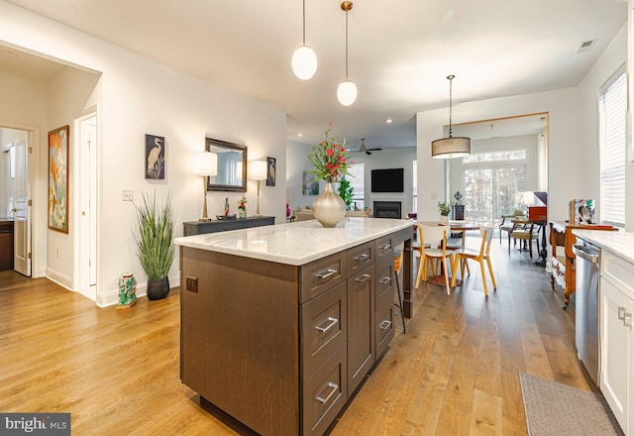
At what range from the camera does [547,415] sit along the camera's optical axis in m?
1.49

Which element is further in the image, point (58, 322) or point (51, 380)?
point (58, 322)

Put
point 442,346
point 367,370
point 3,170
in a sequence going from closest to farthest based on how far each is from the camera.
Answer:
point 367,370 < point 442,346 < point 3,170

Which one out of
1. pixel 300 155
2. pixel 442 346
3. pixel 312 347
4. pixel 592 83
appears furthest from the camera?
pixel 300 155

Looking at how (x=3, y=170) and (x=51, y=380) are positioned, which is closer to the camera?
(x=51, y=380)

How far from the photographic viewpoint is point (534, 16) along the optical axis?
2584mm

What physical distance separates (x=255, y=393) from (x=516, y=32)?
3.77 meters

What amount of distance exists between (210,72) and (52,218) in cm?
286

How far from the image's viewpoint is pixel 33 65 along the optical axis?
137 inches

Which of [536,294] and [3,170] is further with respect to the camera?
[3,170]

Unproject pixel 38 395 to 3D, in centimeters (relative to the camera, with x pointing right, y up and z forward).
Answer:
(-157, -100, 162)

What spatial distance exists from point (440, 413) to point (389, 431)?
0.32 m

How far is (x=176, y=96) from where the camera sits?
3646mm

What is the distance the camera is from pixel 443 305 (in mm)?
3070

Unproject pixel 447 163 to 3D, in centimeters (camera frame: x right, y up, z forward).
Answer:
(357, 148, 787)

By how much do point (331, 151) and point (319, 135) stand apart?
6032 millimetres

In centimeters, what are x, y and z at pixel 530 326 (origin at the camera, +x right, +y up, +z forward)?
(189, -96, 254)

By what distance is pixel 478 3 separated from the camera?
2.40 meters

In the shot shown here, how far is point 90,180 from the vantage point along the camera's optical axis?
346 cm

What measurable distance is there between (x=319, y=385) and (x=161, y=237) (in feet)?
8.97

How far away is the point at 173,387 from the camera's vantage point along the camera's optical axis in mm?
1707

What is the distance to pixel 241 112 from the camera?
4.58 meters

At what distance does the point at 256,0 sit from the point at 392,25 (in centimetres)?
125
